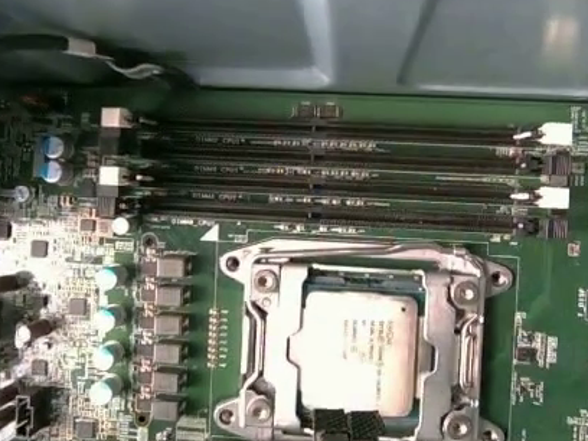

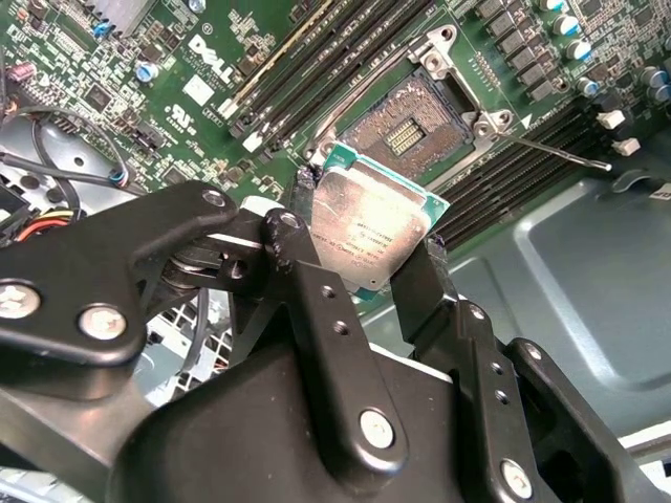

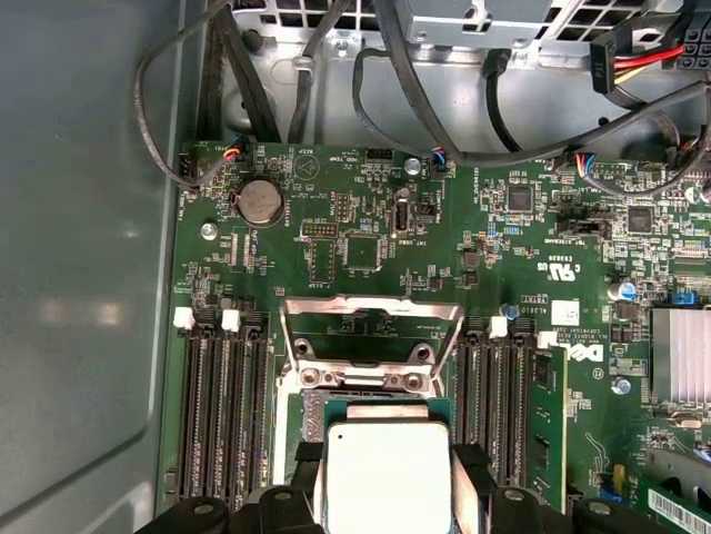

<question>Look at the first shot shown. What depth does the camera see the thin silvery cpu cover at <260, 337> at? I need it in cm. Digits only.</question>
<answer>20.4</answer>
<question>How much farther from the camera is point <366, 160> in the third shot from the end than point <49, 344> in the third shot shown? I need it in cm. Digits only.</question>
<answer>7.3</answer>
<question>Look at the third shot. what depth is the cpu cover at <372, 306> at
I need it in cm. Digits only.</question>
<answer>19.1</answer>
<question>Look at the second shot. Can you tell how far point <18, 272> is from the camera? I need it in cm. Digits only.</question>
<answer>6.3</answer>
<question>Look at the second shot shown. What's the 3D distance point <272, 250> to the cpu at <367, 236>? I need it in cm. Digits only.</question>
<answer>4.7</answer>
